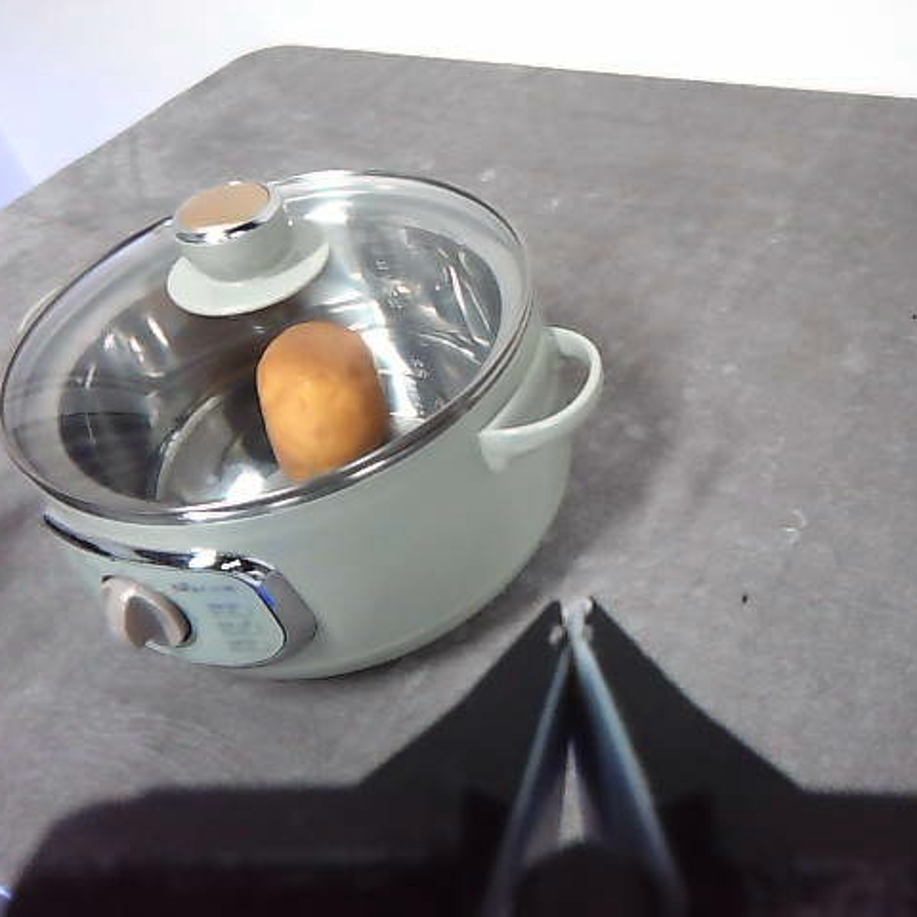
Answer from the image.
longest extent of the lid = 0.235 meters
distance from the orange-brown potato located at (321,396) to the pot located at (386,553) = 0.098 meters
object width the pot = 0.220 meters
